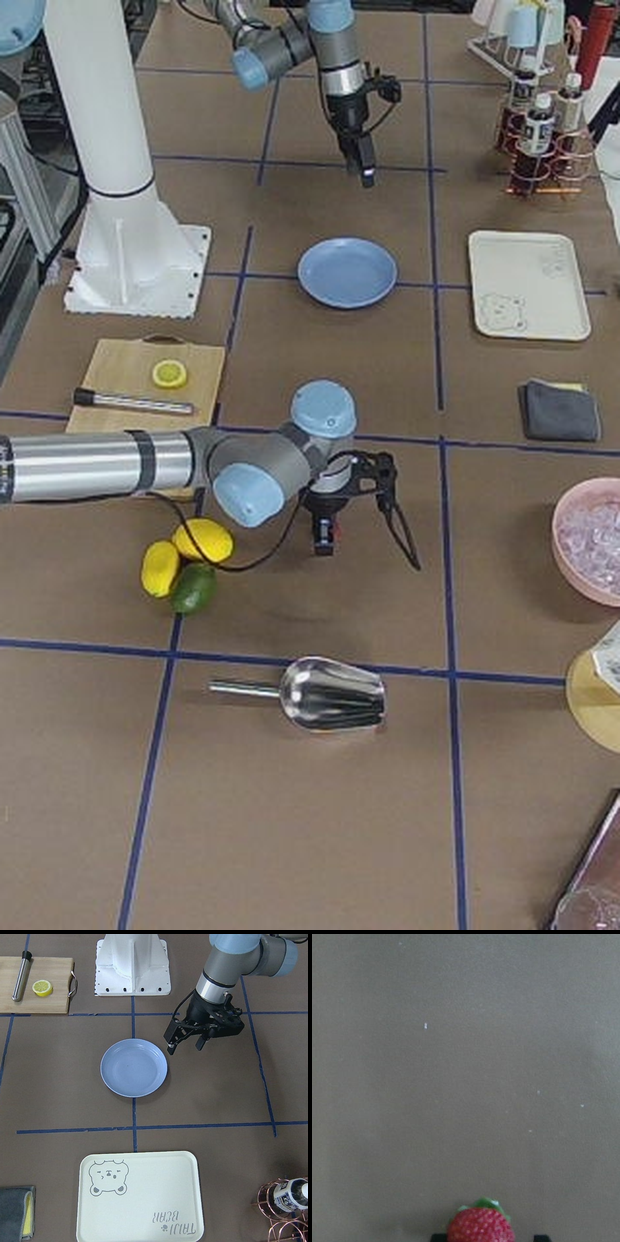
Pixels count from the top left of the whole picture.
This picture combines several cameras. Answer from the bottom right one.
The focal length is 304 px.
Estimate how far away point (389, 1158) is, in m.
0.158
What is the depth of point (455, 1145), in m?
0.158
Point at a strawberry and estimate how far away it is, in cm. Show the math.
Pixel: (480, 1229)
Edge pixels: (449, 1221), (509, 1221)
Size in pixels = 509 - 449 = 60 px
Physical size ≈ 2.7 cm
Depth = focal length · physical size / size in pixels = 304 · 2.7 / 60 = 13.7 cm
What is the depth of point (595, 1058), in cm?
15.9
